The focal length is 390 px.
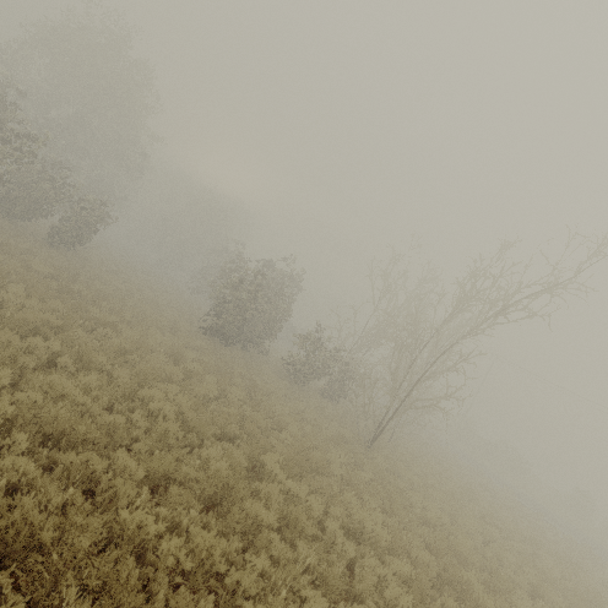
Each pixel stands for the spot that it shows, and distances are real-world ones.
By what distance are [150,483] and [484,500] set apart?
19823mm

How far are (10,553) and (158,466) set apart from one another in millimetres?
2808

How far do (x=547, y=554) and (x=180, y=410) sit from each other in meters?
16.0

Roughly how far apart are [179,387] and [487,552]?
417 inches

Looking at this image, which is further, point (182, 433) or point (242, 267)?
point (242, 267)

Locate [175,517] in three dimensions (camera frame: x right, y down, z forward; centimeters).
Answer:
(-195, 327, 636)

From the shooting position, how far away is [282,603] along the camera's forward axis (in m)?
5.74

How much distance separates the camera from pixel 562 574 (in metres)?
14.9

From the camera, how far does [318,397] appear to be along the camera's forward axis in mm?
22484

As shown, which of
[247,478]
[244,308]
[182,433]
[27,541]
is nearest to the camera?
[27,541]

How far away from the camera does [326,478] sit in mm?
11475

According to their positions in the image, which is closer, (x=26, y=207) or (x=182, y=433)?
(x=182, y=433)

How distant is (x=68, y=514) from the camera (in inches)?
200

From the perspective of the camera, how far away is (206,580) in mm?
5862

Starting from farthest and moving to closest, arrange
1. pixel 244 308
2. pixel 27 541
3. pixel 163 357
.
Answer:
pixel 244 308
pixel 163 357
pixel 27 541

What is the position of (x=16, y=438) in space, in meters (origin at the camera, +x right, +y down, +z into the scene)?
(-3.99, 1.85, 5.78)

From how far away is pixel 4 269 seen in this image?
42.2 ft

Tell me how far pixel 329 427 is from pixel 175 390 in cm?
870

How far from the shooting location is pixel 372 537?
29.4 feet

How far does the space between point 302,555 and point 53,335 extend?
7.99 metres

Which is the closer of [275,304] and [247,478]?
[247,478]

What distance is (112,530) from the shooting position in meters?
5.52
